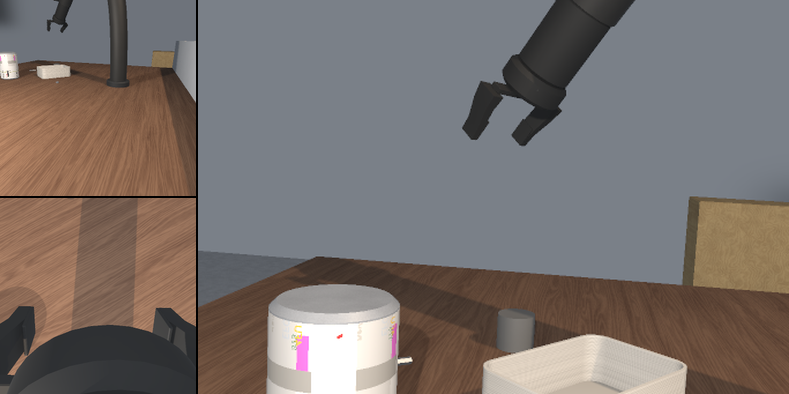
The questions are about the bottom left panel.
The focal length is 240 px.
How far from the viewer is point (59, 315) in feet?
1.19

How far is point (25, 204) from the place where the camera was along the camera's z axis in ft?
1.36

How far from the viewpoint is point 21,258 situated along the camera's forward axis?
15.22 inches

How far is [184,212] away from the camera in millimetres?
418

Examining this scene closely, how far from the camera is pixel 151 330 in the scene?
36.1 centimetres

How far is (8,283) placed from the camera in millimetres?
374

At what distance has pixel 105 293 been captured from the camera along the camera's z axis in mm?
374
